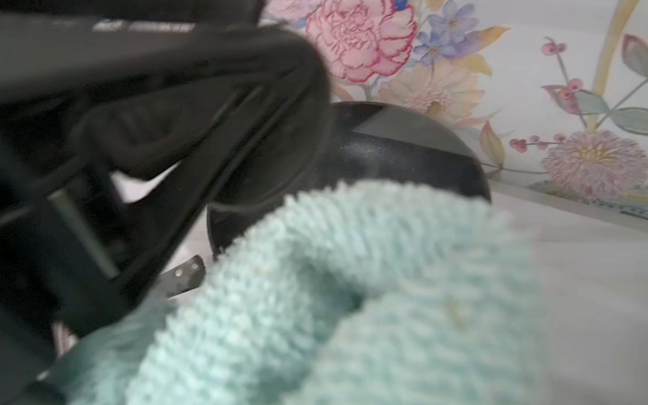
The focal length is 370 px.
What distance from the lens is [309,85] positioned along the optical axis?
3.71 inches

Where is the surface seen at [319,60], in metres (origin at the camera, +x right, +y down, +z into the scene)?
(-0.002, -0.033, 0.092)

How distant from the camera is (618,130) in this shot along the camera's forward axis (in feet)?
1.530

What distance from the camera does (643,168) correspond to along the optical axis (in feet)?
1.576

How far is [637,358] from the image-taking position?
0.392 m

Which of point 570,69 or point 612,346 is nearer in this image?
point 612,346

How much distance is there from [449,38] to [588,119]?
0.558 feet

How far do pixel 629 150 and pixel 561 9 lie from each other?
0.170 metres

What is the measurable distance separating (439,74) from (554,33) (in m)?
0.119

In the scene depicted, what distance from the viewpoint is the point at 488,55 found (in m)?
0.467

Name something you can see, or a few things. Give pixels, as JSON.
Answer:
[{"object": "cloth", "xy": [334, 359]}]

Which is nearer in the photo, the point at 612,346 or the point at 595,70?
the point at 612,346

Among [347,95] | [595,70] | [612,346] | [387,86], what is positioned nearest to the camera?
[612,346]

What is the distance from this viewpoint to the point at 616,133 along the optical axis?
18.43 inches

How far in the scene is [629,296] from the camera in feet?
1.402

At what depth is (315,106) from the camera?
3.82 inches

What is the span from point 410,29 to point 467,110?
0.125 meters

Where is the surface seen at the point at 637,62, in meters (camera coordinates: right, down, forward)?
(0.292, -0.127, 0.418)
